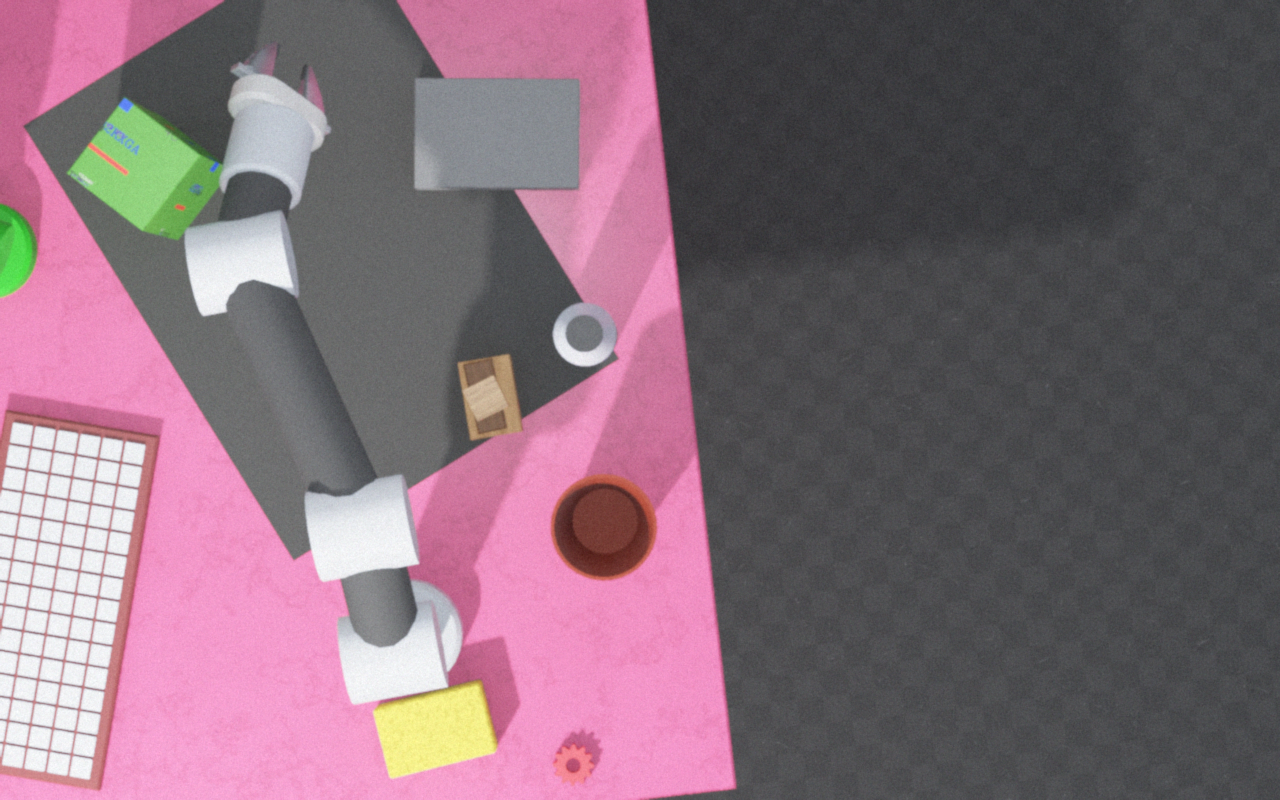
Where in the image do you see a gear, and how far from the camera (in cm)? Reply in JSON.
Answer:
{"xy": [566, 771], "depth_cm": 274.6}

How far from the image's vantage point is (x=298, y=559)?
2.757 m

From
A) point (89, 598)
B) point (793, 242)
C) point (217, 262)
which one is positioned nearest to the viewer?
point (217, 262)

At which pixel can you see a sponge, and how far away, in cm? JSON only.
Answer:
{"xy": [436, 728], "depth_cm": 272.0}

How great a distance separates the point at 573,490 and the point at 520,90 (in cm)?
33.6

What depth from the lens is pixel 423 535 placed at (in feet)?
9.045

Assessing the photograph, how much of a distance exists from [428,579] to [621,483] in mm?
201

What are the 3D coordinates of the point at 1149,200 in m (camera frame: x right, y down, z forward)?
(0.523, -0.205, 3.376)

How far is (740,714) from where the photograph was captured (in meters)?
3.382

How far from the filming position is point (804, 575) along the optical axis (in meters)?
3.380

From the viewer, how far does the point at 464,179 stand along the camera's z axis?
8.911 feet

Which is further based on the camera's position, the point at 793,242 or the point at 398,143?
the point at 793,242

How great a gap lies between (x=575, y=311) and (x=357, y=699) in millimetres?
355

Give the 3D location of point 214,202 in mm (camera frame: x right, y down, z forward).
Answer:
(-356, -165, 2753)

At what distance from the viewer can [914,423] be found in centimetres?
337.9

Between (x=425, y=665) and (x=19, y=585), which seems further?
(x=19, y=585)

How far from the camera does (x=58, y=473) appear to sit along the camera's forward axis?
2.742 meters

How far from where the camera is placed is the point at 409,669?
8.337ft

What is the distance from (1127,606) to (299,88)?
45.31 inches
